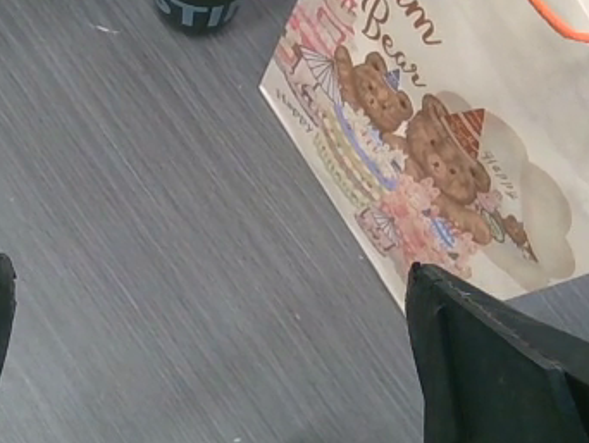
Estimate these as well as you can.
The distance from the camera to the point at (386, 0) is 13.5 inches.
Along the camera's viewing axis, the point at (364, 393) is 18.5 inches out.
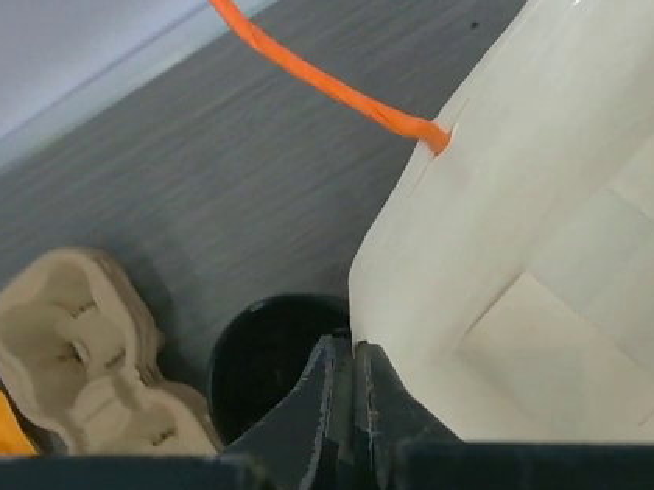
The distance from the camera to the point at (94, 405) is 15.4 inches.
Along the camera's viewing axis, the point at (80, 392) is 16.8 inches out.
